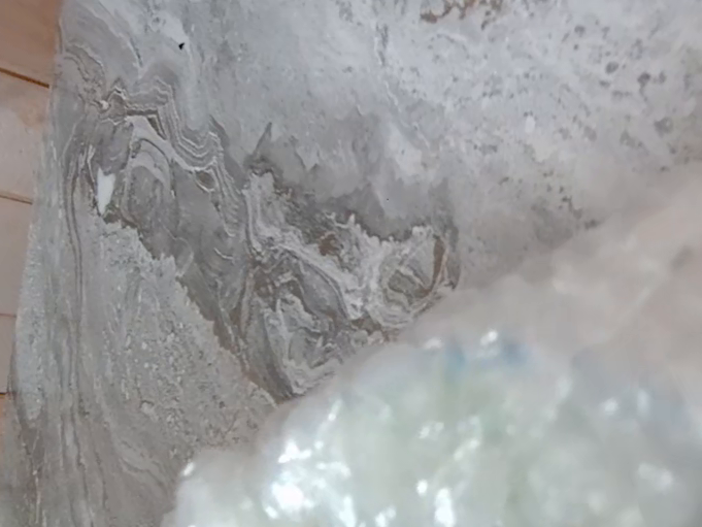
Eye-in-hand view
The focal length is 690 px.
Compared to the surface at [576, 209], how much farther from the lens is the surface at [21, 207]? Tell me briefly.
By about 36.6 cm.
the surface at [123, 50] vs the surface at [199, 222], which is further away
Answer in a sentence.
I think the surface at [123, 50].
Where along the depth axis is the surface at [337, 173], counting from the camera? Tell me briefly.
Looks like 20.1 cm.
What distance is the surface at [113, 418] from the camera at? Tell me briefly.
Approximately 30.7 cm.
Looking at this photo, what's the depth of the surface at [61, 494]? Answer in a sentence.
I'd say 34.6 cm.
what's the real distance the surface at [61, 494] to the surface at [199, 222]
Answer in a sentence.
My estimate is 15.9 cm.
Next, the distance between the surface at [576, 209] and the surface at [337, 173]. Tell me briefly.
~8.3 cm
